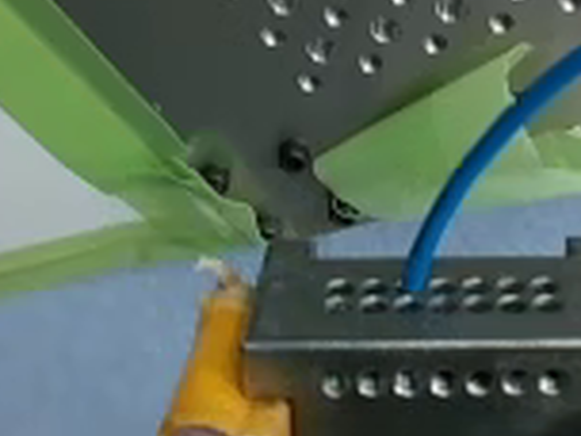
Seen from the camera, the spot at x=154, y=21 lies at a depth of 323 millimetres.
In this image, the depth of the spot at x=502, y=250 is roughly 399 millimetres.
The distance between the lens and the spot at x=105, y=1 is 320 millimetres.
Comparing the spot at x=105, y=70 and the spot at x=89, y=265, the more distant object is the spot at x=89, y=265.
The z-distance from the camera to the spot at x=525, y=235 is 392 millimetres.
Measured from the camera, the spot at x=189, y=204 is 391 millimetres away.
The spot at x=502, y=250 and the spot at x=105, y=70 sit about 150 millimetres from each other.
